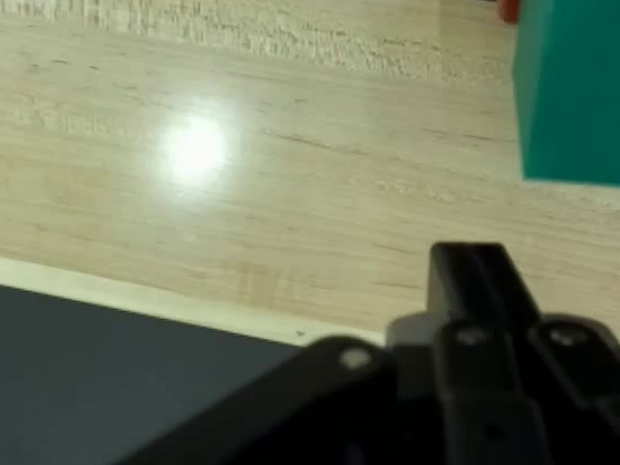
pixel (400,95) depth value ... 13.5 in
pixel (571,252) to pixel (473,189) dist ... 2.1 in
camera depth of pixel (473,189) ... 14.0 in
pixel (148,462) depth value ... 3.8 in
sensor-to-pixel (10,401) distance ... 73.7 in
farther item, pixel (571,252) vs pixel (112,337) ... pixel (112,337)
estimated 3D distance, pixel (10,401) to pixel (400,95) ... 68.6 in
